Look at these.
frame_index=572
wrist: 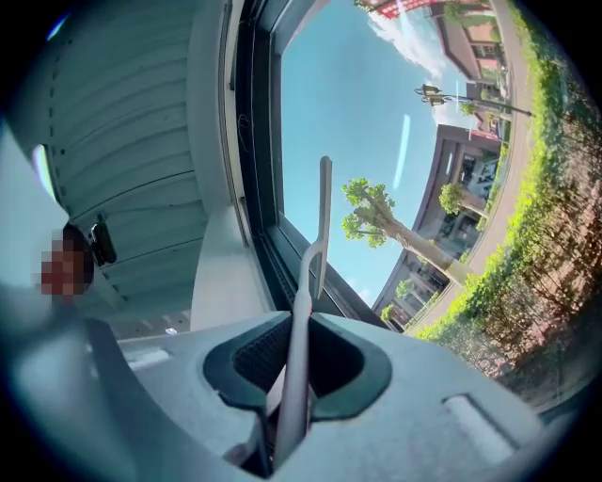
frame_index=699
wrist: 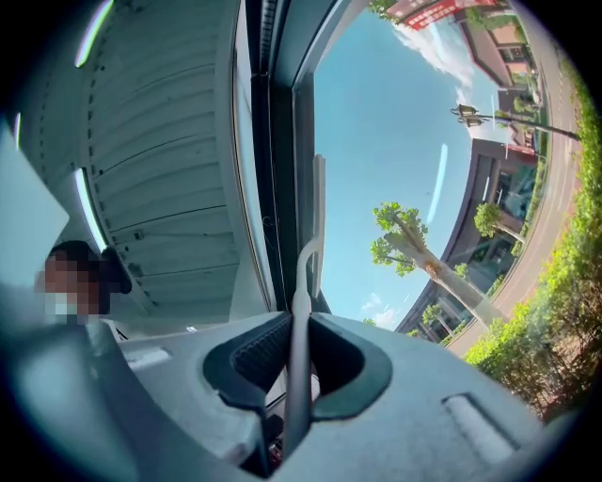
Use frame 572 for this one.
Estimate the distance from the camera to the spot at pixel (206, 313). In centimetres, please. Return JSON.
{"estimate_cm": 31.7}

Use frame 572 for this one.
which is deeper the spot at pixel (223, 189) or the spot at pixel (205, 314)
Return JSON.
{"estimate": "spot at pixel (223, 189)"}

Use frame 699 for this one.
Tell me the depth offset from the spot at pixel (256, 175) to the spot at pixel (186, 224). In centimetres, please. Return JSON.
{"estimate_cm": 87.0}

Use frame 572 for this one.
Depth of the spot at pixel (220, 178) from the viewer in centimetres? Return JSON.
{"estimate_cm": 95.5}

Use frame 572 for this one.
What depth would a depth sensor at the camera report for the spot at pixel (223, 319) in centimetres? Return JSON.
{"estimate_cm": 30.9}

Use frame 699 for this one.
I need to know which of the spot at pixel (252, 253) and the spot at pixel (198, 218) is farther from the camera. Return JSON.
{"estimate": "spot at pixel (198, 218)"}

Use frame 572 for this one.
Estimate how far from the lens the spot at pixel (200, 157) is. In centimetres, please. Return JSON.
{"estimate_cm": 88.4}

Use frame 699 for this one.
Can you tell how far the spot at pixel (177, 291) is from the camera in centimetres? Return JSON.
{"estimate_cm": 150.3}

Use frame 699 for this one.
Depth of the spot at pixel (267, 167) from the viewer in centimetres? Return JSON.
{"estimate_cm": 30.7}

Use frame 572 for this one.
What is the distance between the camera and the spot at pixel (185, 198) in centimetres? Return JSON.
{"estimate_cm": 108.9}

